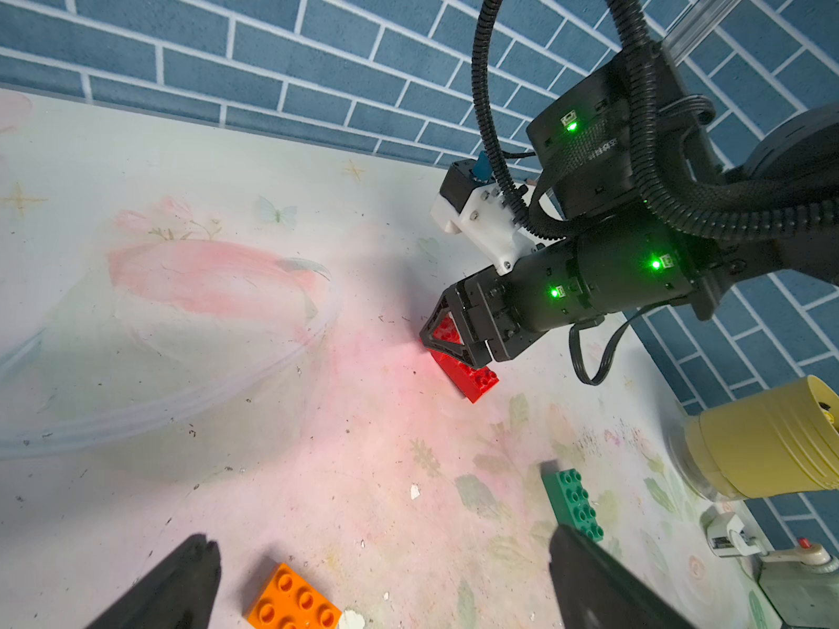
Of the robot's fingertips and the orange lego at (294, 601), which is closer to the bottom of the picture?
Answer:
The orange lego at (294, 601) is closer to the bottom edge than the robot's fingertips.
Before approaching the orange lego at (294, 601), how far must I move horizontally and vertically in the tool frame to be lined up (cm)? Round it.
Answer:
To line the gripper up with the orange lego at (294, 601) in its own frame, it should move 5cm to the left and 14cm down.
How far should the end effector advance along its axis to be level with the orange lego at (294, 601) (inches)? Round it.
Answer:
The orange lego at (294, 601) lies ahead of the gripper tips, along the gripper axis, by 2in.
